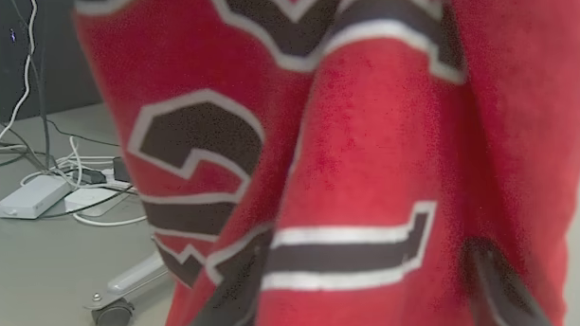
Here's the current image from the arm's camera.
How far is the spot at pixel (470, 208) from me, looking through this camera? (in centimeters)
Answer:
The camera is 9.4 cm from the spot at pixel (470, 208).
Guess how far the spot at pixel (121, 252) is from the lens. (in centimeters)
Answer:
108.5 cm.
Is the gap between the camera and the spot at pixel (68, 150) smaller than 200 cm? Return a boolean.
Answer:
true
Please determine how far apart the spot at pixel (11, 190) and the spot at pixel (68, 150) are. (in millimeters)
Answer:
272 mm
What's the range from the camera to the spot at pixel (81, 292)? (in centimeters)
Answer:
About 95.0 cm.
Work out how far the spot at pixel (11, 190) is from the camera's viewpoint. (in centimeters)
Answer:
133.5 cm or so.
